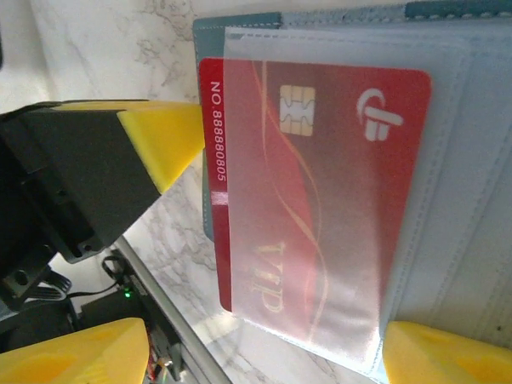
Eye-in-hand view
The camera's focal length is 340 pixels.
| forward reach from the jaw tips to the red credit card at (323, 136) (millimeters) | 14 |
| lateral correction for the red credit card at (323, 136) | right |
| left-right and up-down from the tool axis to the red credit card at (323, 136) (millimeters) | 14 right, 53 up |
